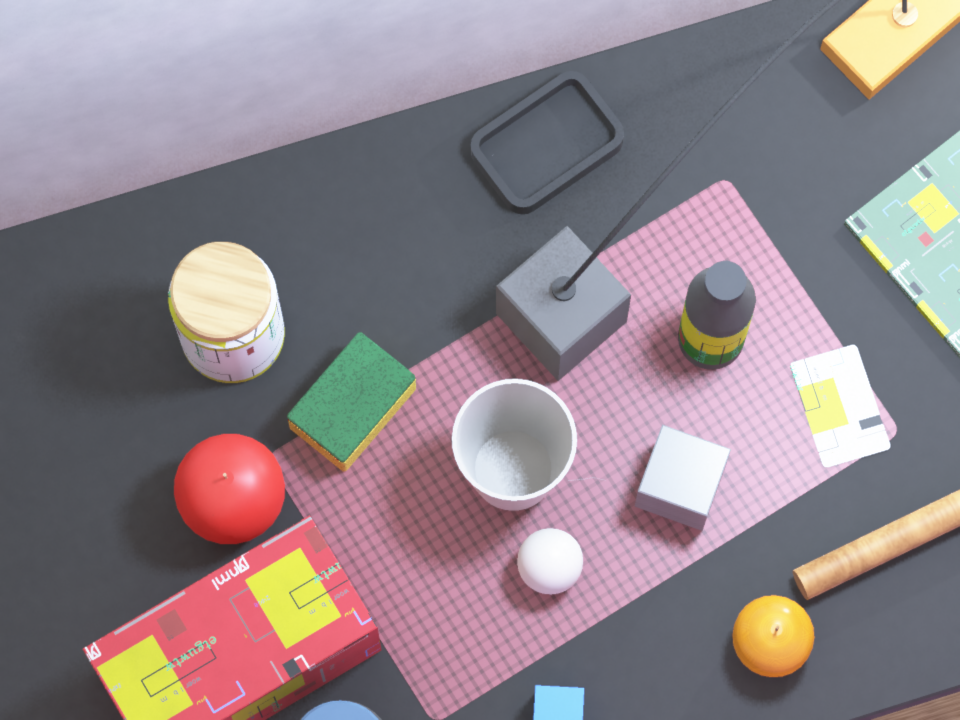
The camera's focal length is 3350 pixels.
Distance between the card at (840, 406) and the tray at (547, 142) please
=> About 0.3 m
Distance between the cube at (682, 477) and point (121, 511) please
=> About 0.4 m
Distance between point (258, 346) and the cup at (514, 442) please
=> About 0.2 m
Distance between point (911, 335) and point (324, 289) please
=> About 0.5 m
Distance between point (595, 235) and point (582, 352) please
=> About 0.1 m
